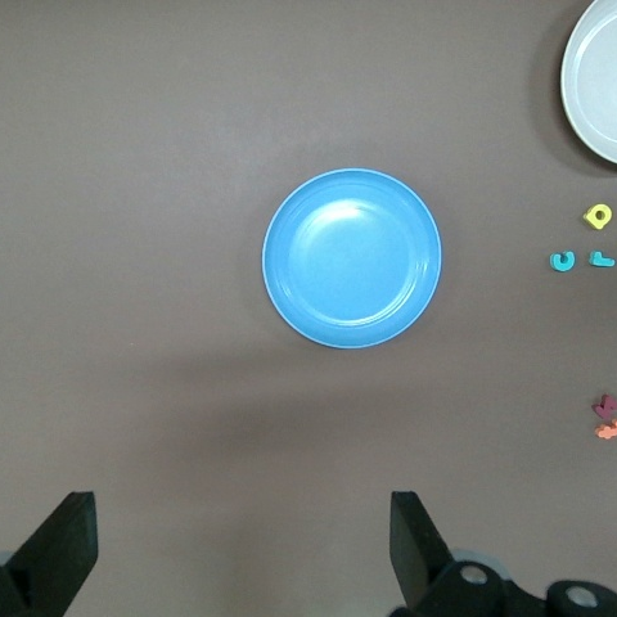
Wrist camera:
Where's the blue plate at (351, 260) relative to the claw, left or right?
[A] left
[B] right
[B]
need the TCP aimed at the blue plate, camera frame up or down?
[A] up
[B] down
[A]
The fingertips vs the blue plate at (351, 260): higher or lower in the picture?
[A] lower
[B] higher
[A]
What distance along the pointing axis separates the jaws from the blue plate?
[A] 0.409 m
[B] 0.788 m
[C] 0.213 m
[A]
